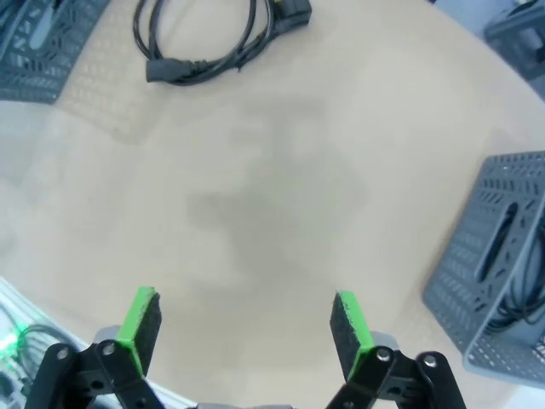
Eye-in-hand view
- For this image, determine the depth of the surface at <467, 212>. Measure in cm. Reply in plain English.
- It's 30.3 centimeters away.
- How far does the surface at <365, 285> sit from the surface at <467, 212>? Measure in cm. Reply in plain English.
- Roughly 14.3 centimeters in a straight line.
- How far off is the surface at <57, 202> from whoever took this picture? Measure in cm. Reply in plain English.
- Maybe 32.4 centimeters.
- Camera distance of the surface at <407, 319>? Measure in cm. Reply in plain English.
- The depth is 33.4 centimeters.
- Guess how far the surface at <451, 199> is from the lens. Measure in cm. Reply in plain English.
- It's roughly 31.1 centimeters from the lens.
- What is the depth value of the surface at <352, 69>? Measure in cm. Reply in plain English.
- About 29.3 centimeters.
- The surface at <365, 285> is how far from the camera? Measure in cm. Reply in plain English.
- About 32.8 centimeters from the camera.
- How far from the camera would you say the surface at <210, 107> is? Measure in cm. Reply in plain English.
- It's about 30.3 centimeters away.
